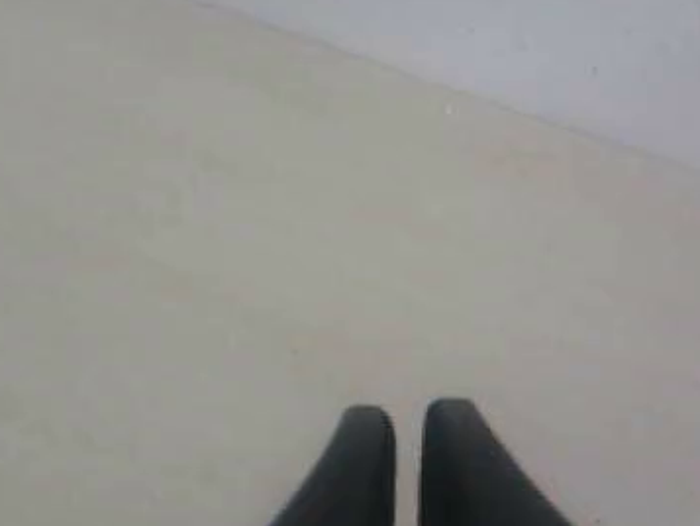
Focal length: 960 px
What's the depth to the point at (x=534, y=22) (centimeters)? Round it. about 66 cm
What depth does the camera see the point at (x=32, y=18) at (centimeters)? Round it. about 59 cm
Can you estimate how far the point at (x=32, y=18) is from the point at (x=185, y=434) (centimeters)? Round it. about 34 cm
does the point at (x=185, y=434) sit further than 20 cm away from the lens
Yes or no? yes
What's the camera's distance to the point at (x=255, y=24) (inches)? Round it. about 27 in
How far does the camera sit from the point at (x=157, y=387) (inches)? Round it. about 15 in
